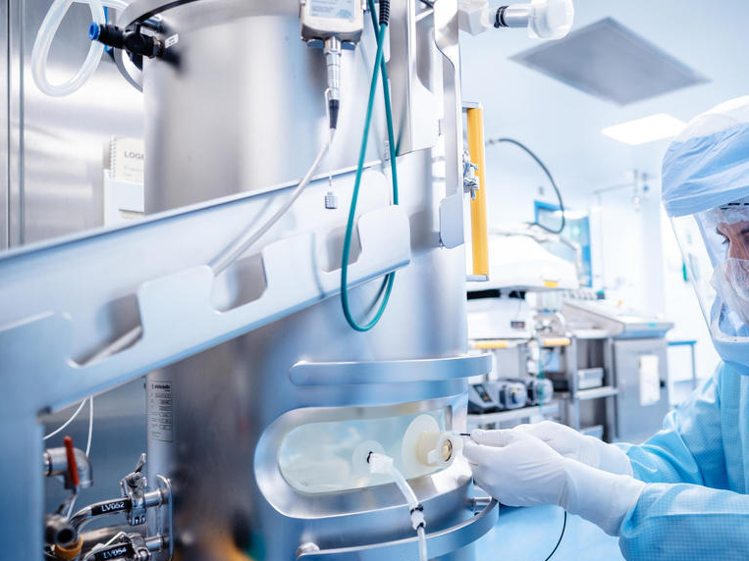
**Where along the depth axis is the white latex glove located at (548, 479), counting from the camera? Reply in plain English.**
From the look of it, the white latex glove located at (548, 479) is 103.3 cm from the camera.

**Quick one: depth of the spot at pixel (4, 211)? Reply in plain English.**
From the look of it, the spot at pixel (4, 211) is 152.7 cm from the camera.

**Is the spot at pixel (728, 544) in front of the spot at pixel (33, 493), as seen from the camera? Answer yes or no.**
no

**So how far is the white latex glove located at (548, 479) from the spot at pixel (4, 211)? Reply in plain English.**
The real-world distance between the white latex glove located at (548, 479) and the spot at pixel (4, 211) is approximately 130.2 cm.

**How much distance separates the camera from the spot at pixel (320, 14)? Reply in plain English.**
From where the picture was taken, the spot at pixel (320, 14) is about 81.2 cm away.

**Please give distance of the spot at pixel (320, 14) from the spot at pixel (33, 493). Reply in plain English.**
Taking depth into account, the spot at pixel (320, 14) and the spot at pixel (33, 493) are 59.0 cm apart.

